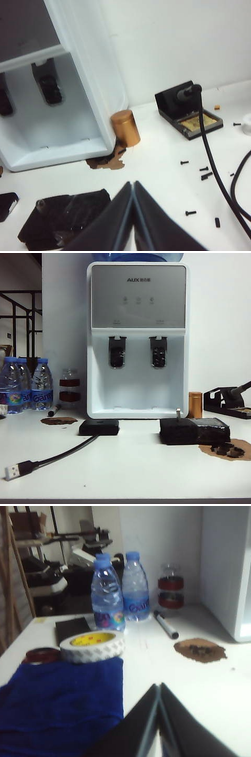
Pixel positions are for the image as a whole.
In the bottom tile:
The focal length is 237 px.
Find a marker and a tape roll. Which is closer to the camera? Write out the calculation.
Marker: pixel (166, 624), depth ≈ 53.1 cm
Tape roll: pixel (92, 645), depth ≈ 39.7 cm
Depths: 39.7 < 53.1
Closer to the camera: tape roll
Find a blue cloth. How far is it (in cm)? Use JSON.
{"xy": [54, 704], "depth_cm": 32.5}
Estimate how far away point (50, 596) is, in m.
2.61
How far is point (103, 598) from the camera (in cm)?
48.0
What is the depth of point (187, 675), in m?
0.38
